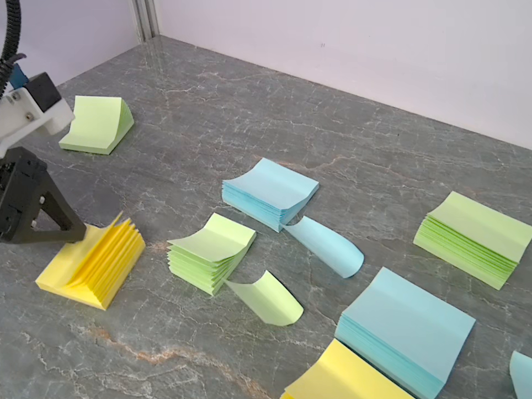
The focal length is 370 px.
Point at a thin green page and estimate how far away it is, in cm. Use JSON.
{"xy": [104, 121], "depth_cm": 51.2}
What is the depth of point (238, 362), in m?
0.294
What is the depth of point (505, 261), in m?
0.307
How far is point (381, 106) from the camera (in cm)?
51.5
